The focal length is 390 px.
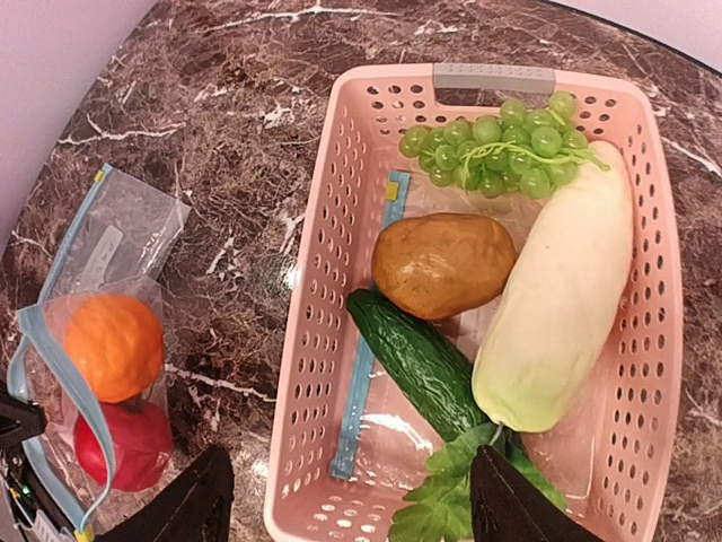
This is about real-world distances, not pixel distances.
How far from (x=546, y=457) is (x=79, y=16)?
820mm

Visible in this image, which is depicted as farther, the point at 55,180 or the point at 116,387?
the point at 55,180

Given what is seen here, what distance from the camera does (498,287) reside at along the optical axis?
0.698 feet

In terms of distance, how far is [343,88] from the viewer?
23.6 centimetres

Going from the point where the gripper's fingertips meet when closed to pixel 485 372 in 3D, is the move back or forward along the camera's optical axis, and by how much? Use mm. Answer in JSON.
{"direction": "forward", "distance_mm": 95}

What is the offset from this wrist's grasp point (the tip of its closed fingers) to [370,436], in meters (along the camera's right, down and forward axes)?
(0.013, 0.061, 0.156)

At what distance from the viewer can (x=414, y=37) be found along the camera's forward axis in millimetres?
332

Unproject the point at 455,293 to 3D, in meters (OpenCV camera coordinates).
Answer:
(0.060, 0.012, 0.215)

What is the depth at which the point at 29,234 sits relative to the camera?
42.3 cm

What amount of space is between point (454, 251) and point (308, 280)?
0.083 metres

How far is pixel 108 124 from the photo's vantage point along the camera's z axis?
426mm

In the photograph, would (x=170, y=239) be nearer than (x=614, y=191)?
No

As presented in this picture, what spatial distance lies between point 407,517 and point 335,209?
0.189 meters

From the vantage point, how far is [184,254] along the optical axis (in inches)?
13.06

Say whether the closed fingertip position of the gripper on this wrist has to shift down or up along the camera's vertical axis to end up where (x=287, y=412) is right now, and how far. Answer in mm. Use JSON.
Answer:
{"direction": "down", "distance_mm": 22}

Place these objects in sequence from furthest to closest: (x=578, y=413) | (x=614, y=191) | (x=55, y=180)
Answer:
(x=55, y=180) → (x=578, y=413) → (x=614, y=191)

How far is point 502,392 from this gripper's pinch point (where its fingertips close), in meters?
0.115

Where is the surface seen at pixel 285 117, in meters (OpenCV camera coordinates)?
(-0.061, -0.145, 0.341)

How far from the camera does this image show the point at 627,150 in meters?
0.207

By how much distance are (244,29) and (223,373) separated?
1.295 ft

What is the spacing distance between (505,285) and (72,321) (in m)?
0.262

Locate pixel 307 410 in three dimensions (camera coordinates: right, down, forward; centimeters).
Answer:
(-2.6, 8.2, 21.8)

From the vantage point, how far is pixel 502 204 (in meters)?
0.267

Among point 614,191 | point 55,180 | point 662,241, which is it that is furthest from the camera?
point 55,180

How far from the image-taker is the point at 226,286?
0.312 metres

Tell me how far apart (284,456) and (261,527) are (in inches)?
4.95

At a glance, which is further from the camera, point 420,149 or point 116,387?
point 420,149
